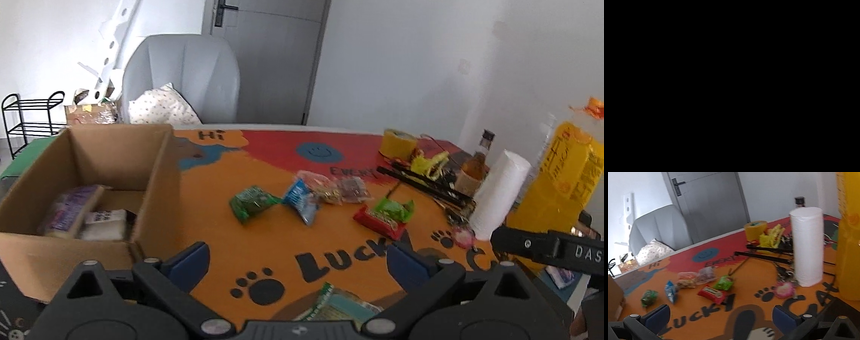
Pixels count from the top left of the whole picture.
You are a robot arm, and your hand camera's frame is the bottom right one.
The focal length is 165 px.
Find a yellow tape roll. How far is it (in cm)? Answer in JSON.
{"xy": [755, 229], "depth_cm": 51.2}
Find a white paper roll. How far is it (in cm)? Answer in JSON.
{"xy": [807, 247], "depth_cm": 25.3}
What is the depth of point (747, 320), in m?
0.279
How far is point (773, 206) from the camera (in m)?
1.241
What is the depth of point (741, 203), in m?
2.027
